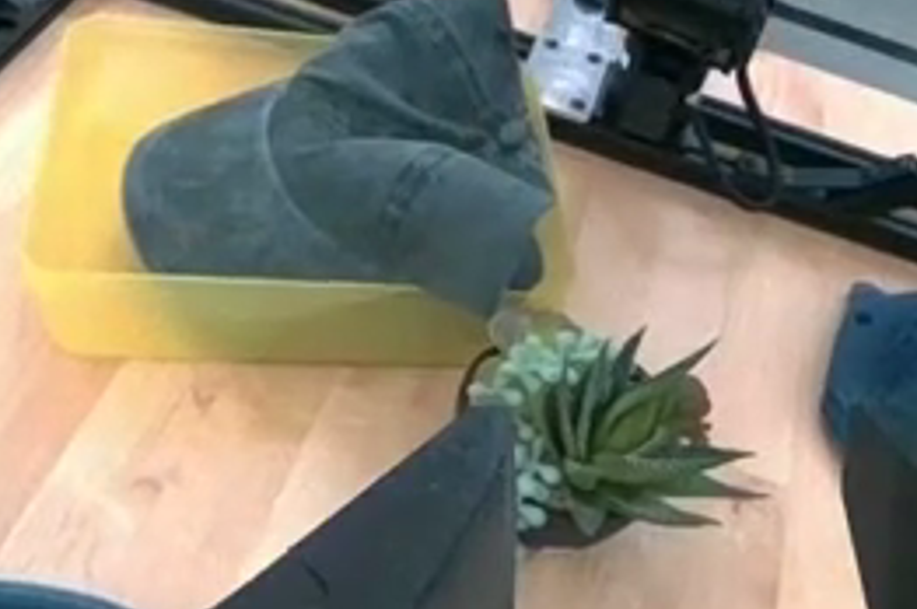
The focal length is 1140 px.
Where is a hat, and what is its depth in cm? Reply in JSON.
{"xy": [355, 176], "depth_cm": 51.1}
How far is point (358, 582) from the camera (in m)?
0.070
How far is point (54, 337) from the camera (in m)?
0.534
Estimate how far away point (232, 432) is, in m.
0.525
